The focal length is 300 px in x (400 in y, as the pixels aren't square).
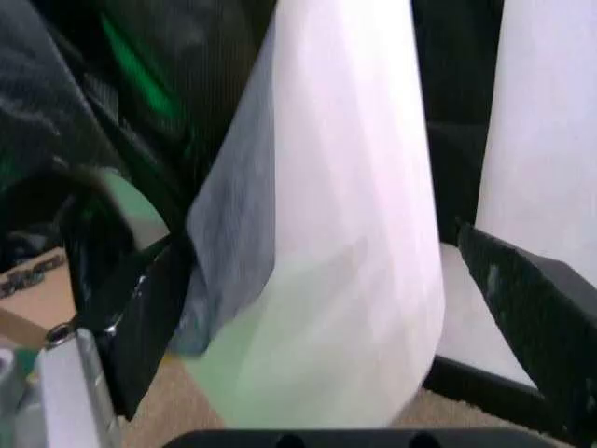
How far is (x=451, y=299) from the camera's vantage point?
1.460ft

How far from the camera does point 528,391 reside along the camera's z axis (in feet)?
1.391

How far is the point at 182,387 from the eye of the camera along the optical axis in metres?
0.527

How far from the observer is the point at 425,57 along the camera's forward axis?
1.185 feet
